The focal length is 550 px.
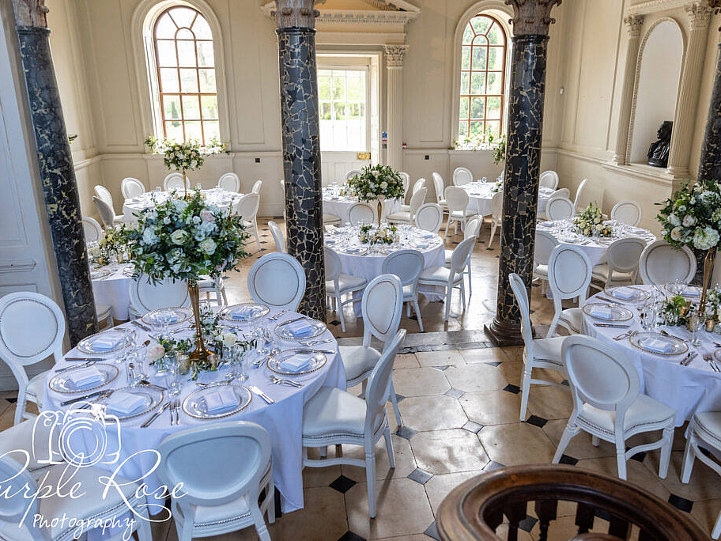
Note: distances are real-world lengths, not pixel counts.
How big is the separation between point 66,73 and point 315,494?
319 inches

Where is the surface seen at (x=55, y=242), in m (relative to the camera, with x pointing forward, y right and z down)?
(4.39, -2.41, -0.22)

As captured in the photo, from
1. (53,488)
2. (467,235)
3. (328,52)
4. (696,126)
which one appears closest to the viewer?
(53,488)

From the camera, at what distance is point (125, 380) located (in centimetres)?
301

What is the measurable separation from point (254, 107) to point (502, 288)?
655cm

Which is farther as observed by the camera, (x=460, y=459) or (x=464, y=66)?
(x=464, y=66)

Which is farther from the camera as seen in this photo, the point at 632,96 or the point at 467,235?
the point at 632,96

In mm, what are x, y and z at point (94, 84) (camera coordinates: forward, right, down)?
(9445, -4524, -3167)

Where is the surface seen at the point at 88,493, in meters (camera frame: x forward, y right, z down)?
(2.60, -1.27, 1.05)

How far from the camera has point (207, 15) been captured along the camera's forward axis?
30.9 ft

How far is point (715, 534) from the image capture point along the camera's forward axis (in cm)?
289

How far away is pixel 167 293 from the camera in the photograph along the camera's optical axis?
451 centimetres

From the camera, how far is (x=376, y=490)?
10.9 ft

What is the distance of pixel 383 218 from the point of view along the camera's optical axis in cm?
863

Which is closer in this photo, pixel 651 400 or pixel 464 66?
pixel 651 400

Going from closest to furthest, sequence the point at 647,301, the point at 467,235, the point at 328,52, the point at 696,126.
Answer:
the point at 647,301, the point at 467,235, the point at 696,126, the point at 328,52

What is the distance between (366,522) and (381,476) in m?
0.40

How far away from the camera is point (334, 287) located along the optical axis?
5518 millimetres

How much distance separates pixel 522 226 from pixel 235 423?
11.5ft

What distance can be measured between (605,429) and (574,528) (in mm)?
576

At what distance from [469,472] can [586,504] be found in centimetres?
256

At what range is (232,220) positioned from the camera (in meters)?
3.05

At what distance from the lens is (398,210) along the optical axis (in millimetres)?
8841
